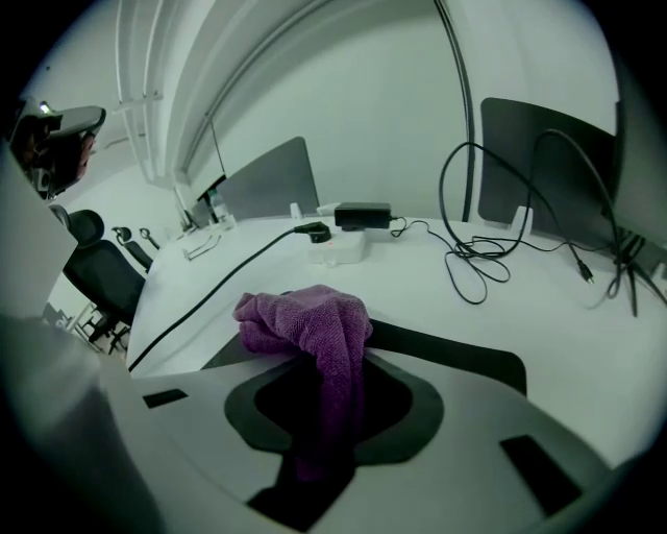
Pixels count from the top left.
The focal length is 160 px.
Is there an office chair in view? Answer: Yes, there is a black office chair on the left.
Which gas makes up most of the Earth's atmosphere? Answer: Nitrogen
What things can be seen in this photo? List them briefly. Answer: Purple cloth, white desk, monitors, black cables, power strip, power adapter, office chairs, bottle
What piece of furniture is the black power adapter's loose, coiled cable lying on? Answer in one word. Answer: Desk
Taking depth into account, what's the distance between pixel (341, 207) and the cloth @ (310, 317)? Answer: ~20.2 centimetres
